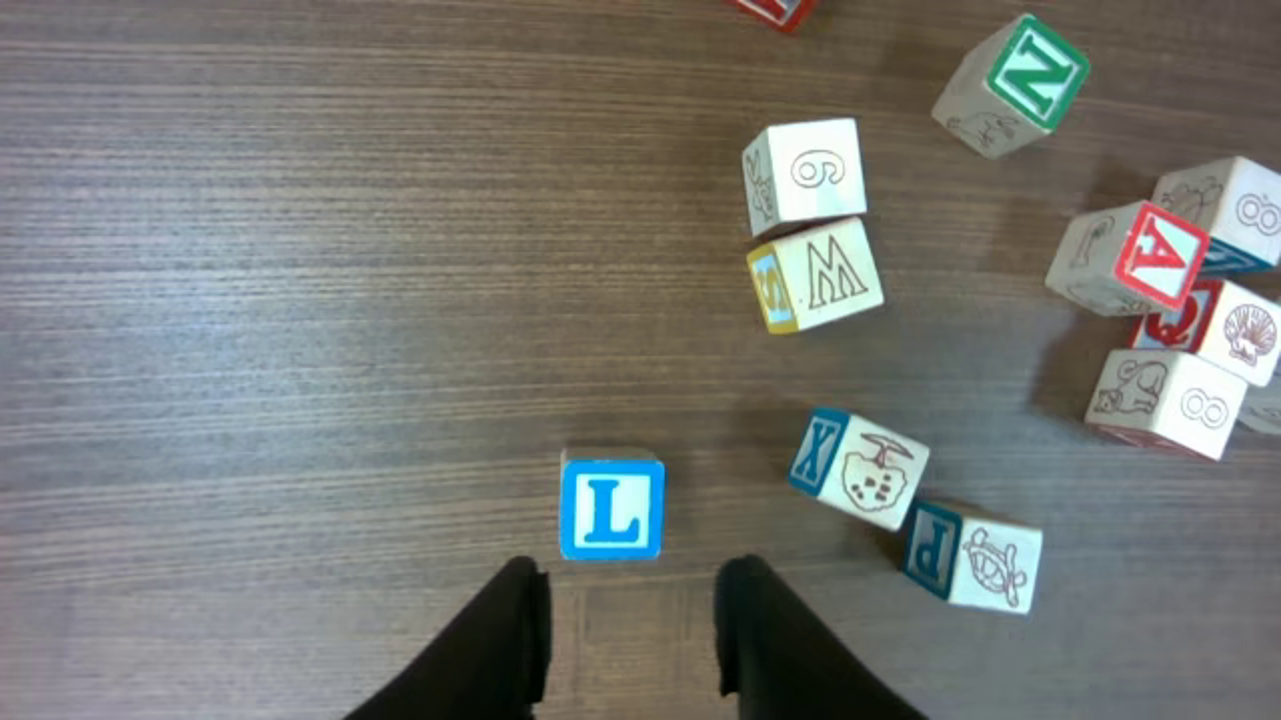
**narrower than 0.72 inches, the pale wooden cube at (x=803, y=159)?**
No

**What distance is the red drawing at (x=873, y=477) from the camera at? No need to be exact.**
Around 8 inches

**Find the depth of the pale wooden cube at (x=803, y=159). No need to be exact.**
Around 8 inches

